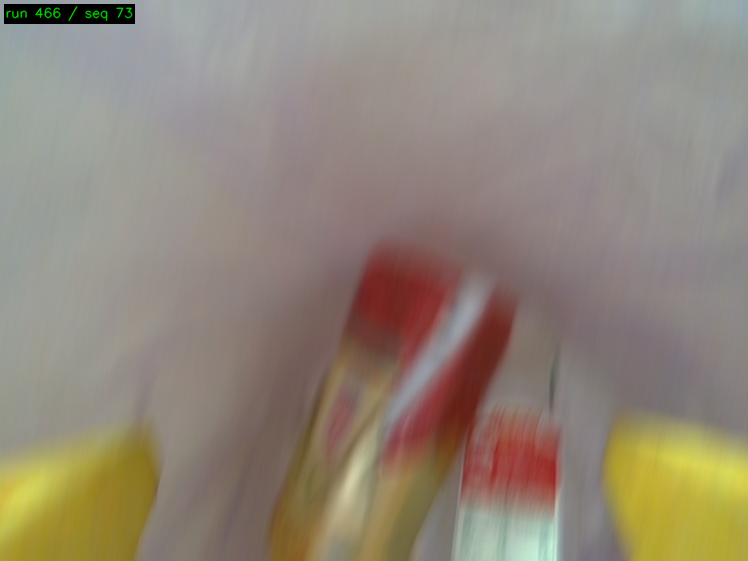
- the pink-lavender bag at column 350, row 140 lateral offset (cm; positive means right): -0.8
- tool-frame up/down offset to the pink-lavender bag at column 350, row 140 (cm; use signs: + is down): -5.3
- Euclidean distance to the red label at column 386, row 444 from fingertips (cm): 9.6
